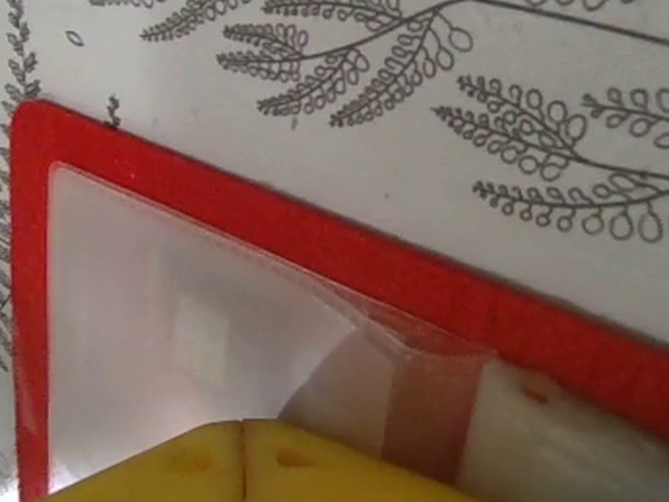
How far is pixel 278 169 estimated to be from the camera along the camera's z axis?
0.277 feet

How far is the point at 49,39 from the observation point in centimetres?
9.8

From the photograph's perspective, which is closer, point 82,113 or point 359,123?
point 359,123

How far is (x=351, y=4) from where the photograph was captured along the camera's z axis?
72 mm

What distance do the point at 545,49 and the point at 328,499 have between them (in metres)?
0.045

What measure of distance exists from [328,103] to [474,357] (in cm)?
2.9

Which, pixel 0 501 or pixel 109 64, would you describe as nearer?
pixel 109 64

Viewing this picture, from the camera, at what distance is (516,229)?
0.072 m

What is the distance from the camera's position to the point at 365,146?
0.077m

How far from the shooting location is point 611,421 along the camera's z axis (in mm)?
70

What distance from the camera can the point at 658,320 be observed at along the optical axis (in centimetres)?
6.8

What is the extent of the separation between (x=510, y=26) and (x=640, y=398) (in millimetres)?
34

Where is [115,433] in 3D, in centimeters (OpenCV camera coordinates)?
(-3.3, 2.8, 11.5)

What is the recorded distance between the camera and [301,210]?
0.084m

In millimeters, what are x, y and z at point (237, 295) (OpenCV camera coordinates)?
(-12, 5, 91)

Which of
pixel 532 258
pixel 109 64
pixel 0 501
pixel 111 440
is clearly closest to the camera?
pixel 532 258

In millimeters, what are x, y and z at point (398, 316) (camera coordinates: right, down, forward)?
(6, 7, 80)

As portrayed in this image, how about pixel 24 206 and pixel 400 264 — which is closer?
pixel 400 264

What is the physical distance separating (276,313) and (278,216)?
0.44 inches

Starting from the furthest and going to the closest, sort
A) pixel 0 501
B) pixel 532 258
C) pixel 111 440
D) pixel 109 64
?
pixel 0 501 > pixel 111 440 > pixel 109 64 > pixel 532 258

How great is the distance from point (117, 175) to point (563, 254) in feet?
0.188

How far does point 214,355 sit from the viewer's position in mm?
96

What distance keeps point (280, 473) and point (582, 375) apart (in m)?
0.030
